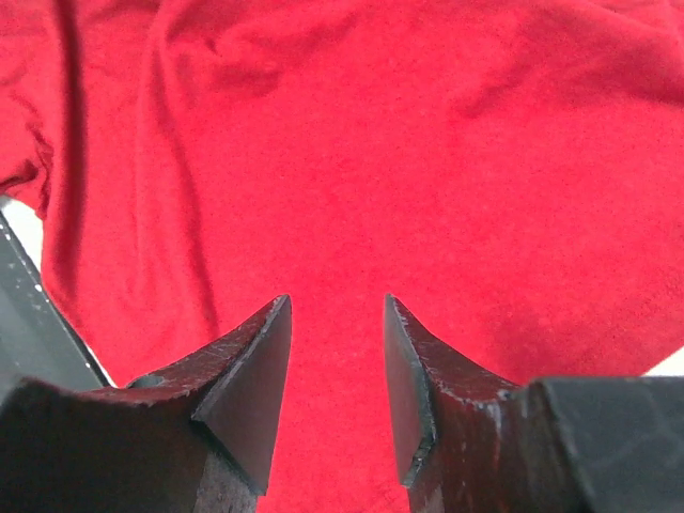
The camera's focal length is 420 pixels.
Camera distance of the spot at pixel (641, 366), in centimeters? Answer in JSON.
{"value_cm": 25.6}

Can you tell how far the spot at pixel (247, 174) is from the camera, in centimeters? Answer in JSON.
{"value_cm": 29.9}

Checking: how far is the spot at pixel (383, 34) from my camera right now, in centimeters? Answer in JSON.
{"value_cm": 26.6}

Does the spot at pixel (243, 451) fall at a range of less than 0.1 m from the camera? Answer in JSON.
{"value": true}

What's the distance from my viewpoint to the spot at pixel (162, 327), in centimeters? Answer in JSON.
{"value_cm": 32.8}

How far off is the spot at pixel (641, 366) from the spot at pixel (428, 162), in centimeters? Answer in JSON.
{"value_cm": 18.2}

